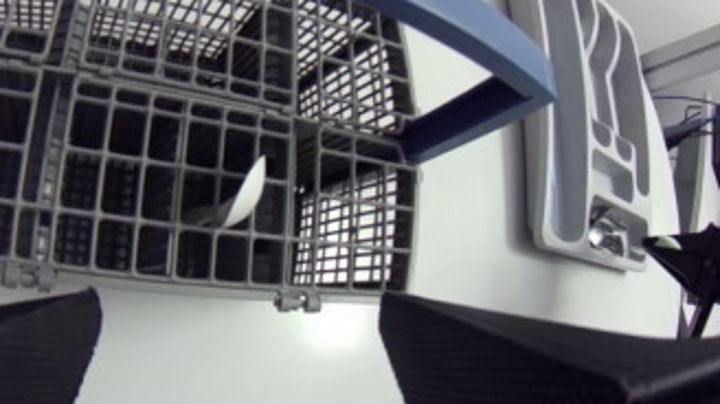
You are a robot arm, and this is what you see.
Give the depth of point (464, 376) relative to the camera. I need it in centimeters.
8.5 cm
Which is farther out, point (240, 225) or point (435, 117)?
Point (435, 117)
what depth is point (536, 5) at
I need it in centimeters.
48.6 cm
Out of point (628, 176) and point (290, 383), which is closer in?
Point (290, 383)
Measure point (574, 14) to point (536, 5), straight line. I need it in centimeters.
8.9 cm
How far from the camera would you say point (574, 14) is? I need it in centimeters.
53.8 cm
Not the pixel distance, the real one: how far is point (435, 117) from point (240, 225)? I need it in centimeters.
9.7 cm
